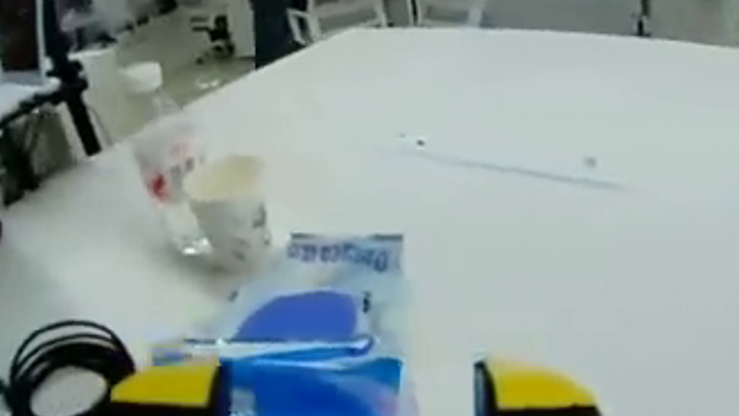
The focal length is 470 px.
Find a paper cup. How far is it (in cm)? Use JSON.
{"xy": [224, 188], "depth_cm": 36.9}
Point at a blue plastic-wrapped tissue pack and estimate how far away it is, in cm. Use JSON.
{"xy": [306, 340], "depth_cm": 29.4}
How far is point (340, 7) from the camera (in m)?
2.902
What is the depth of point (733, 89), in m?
0.542
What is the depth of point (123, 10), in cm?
480.9
